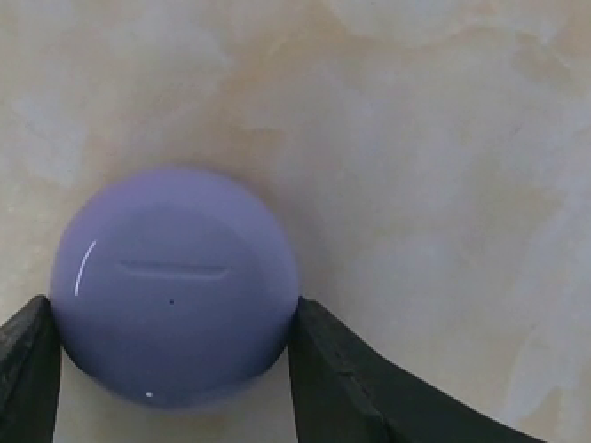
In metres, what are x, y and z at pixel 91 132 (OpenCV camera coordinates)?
(-0.043, -0.019, 0.144)

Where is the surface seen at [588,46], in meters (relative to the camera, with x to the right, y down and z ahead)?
(0.062, -0.038, 0.159)

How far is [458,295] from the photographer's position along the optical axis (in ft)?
0.523

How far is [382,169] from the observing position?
0.506ft

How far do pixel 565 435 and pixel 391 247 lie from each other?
2.35 inches

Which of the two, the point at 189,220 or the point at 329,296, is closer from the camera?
the point at 189,220

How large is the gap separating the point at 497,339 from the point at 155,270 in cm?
8.1

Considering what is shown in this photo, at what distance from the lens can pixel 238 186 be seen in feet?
0.446

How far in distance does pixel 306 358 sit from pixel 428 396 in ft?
0.129

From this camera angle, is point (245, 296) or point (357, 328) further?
point (357, 328)

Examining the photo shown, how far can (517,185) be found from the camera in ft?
0.522

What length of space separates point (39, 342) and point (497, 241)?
3.92 inches

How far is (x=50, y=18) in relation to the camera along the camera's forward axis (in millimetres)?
140

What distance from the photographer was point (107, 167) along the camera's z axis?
0.145 m

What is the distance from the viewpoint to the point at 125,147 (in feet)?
0.476

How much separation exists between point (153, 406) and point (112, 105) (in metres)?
0.063

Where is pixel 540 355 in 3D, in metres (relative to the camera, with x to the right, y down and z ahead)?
(0.054, 0.030, 0.164)

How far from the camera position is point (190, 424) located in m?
0.153

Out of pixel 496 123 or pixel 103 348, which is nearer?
pixel 103 348

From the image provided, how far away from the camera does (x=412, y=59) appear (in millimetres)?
153

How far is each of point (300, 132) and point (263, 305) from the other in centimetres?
4.1
